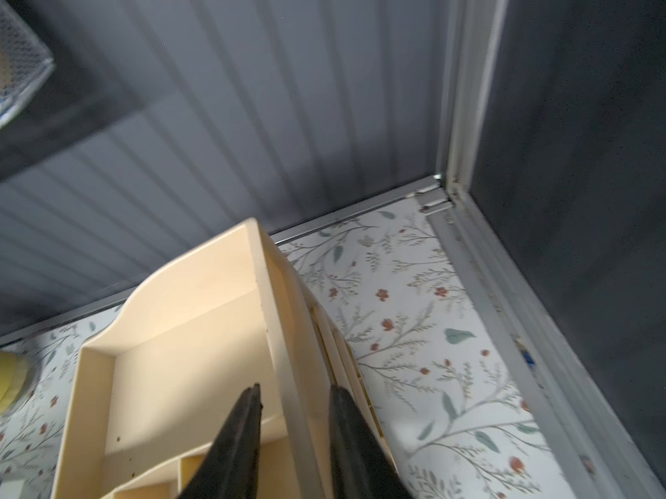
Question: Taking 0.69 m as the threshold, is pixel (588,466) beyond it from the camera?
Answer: No.

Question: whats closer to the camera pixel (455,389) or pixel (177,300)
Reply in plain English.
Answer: Pixel (177,300) is closer to the camera.

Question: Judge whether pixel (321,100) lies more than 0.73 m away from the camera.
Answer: No.

